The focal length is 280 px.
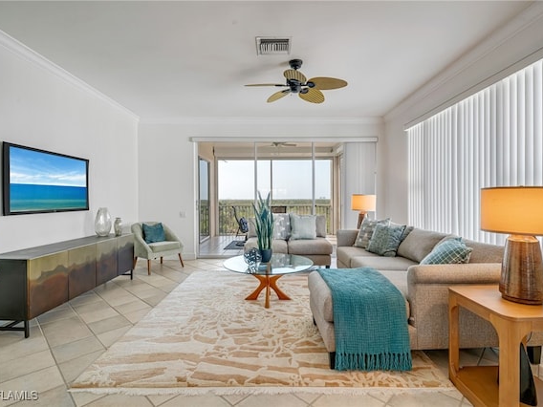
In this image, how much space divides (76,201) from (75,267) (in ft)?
3.56

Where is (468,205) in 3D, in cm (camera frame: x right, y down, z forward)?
(230, 3, 316)

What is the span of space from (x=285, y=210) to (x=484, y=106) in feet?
14.6

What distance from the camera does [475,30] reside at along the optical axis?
2.53m

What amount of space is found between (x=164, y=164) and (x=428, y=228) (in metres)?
4.82

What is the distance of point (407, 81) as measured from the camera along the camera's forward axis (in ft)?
12.2

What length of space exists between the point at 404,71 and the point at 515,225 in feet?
8.56

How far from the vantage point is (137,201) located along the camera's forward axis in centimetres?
548

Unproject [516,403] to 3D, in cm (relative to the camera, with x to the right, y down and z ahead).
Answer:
(123, 100, 135)

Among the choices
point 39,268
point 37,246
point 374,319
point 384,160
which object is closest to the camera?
point 374,319

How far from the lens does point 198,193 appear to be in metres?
5.95

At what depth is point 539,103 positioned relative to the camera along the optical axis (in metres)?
2.24

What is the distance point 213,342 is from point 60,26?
10.1ft

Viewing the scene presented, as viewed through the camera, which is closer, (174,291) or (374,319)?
(374,319)

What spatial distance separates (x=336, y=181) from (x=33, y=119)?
5596mm

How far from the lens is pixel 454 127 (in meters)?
3.45

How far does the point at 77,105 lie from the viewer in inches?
150

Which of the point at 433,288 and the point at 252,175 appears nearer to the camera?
the point at 433,288

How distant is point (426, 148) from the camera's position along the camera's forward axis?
13.4 feet

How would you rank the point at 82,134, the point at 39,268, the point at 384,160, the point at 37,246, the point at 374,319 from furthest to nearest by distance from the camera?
the point at 384,160 > the point at 82,134 > the point at 37,246 > the point at 39,268 > the point at 374,319

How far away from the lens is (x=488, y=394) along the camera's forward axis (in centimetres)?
155

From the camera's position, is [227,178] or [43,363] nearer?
[43,363]

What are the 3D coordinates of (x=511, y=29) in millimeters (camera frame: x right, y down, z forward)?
(2163, -1566, 2427)
